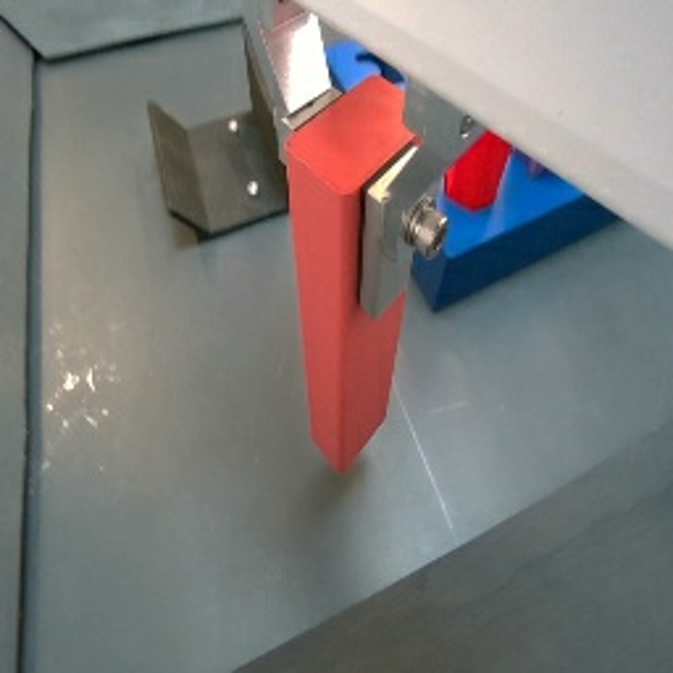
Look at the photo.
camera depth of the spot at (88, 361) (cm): 31
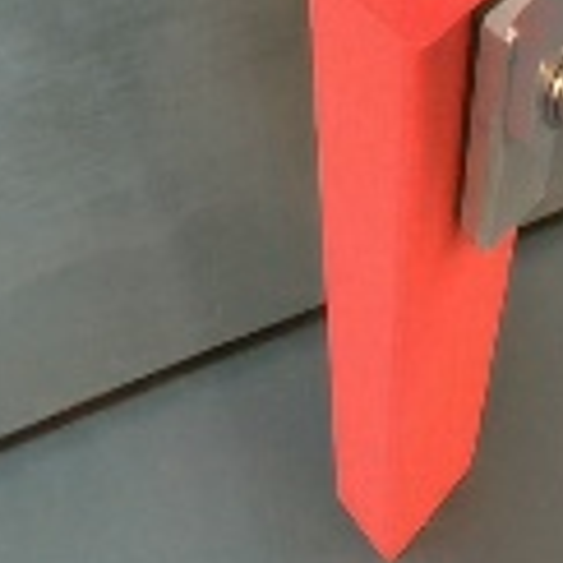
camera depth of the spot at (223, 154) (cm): 26
